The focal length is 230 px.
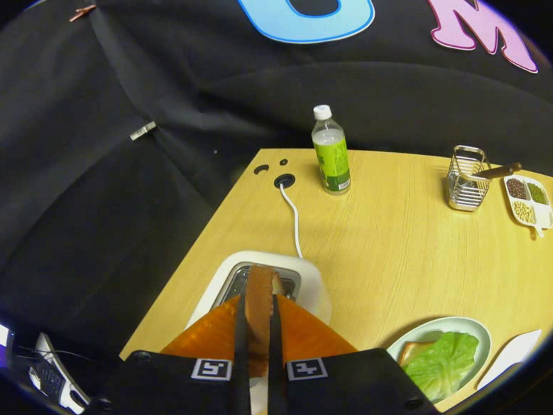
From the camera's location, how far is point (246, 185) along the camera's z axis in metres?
0.61

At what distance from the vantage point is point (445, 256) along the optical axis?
31.0cm

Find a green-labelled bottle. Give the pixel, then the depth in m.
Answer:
(331,153), 0.413 m

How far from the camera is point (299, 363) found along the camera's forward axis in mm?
67

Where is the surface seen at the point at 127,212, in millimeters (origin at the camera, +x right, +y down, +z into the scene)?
(-506, 21, 678)

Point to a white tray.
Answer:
[512, 356]

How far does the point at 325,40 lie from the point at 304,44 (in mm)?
51

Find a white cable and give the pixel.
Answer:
[296, 231]

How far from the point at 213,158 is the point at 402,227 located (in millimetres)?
707

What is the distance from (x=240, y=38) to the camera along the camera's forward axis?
1.410ft

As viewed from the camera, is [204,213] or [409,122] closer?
[409,122]

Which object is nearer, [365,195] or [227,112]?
[365,195]

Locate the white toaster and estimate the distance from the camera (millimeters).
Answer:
(313, 283), 195 millimeters

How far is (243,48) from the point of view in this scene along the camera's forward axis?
455 millimetres

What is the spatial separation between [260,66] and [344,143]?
1.094 ft

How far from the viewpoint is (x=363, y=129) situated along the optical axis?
1.808ft

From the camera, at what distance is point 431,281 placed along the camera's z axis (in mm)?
292

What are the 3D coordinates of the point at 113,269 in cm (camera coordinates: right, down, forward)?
(-56.3, 25.0, 63.8)

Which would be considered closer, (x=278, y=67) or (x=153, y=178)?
(x=278, y=67)

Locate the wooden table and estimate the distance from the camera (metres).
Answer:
(412, 254), 0.338 metres

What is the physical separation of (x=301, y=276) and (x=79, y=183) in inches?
28.86

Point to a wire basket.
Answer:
[466,180]

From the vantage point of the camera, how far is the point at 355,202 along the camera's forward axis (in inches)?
18.02
